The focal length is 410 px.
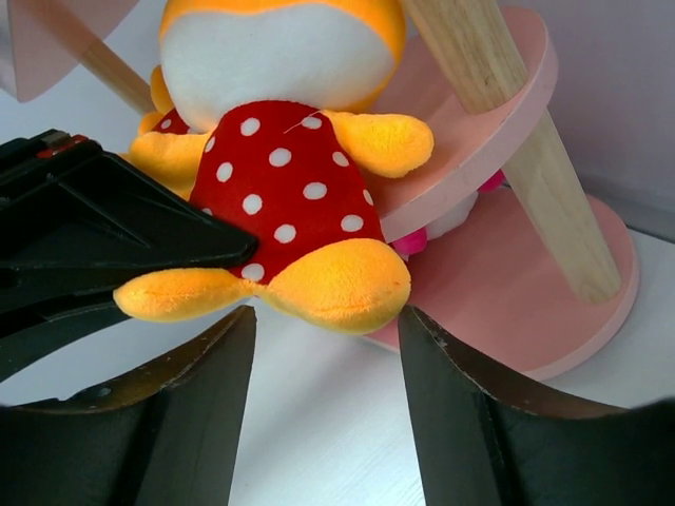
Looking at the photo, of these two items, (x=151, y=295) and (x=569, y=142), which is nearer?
(x=151, y=295)

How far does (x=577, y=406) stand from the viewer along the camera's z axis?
0.211 ft

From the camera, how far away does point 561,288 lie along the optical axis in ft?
0.94

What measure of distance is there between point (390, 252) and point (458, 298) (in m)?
0.21

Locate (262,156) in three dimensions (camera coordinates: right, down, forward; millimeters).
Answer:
(-29, -39, 160)

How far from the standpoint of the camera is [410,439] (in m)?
0.32

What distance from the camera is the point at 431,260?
0.38 m

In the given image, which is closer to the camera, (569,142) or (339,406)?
(569,142)

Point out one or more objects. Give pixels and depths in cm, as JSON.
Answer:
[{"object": "red polka-dot outfit", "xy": [280, 179], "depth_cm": 15.6}, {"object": "wooden post", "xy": [527, 158], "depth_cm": 19.3}, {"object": "bottom board", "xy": [548, 316], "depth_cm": 28.1}]

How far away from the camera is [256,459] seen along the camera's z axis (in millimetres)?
417

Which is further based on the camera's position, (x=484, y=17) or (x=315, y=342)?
(x=315, y=342)

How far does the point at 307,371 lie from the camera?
1.470 feet

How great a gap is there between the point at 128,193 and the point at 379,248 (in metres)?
0.11

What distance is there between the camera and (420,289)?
37.3cm

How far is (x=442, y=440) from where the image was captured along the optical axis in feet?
0.30

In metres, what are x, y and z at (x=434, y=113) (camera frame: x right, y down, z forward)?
(0.048, -0.071, 0.204)

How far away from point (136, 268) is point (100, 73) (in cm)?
33.9

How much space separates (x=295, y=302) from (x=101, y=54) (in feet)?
1.25
